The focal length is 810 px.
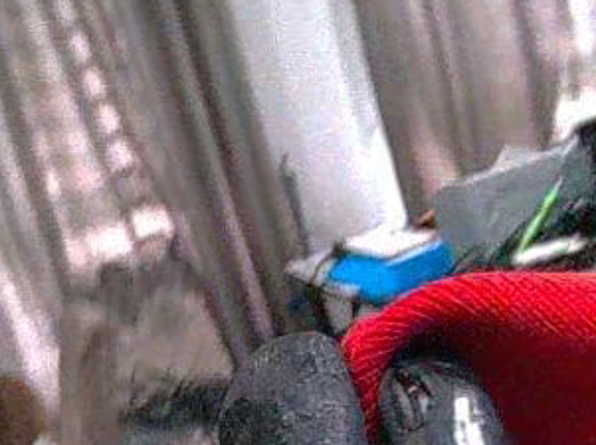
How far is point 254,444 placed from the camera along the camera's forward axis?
6.9 cm

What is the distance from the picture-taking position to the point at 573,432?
87 millimetres

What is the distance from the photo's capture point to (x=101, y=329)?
3.872ft

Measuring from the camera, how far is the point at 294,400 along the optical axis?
73mm

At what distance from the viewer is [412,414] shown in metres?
0.07

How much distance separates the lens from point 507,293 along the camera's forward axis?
0.09 m
